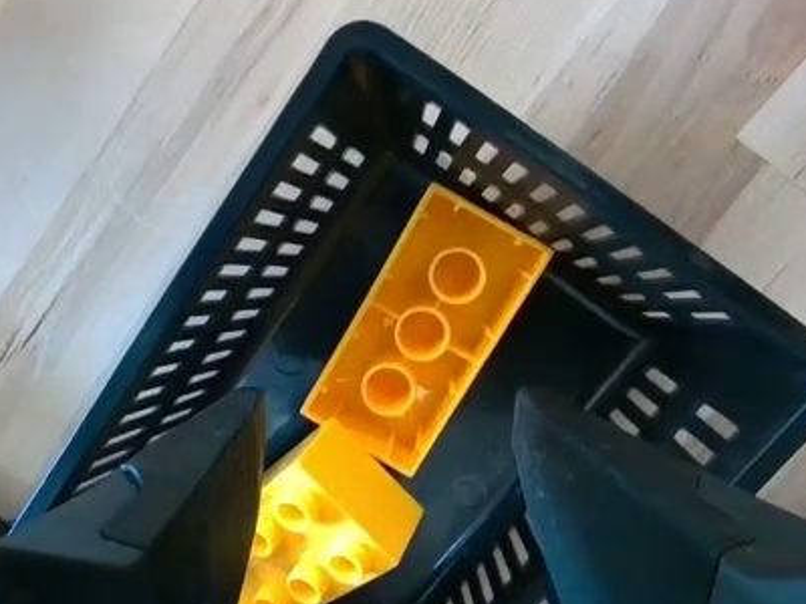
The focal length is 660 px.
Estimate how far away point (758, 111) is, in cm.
16.0
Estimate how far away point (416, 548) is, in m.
0.186
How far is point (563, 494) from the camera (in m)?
0.090
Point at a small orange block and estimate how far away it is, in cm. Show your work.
Location: (464, 268)
Endpoints: (361, 444), (492, 217)
Size in the image = sqrt((492 - 361)^2 + (444 - 217)^2) = 262 px
True size: about 6.2 cm
Depth = focal length * true size / size in the image = 660 * 6.2 / 262 = 15.6 cm
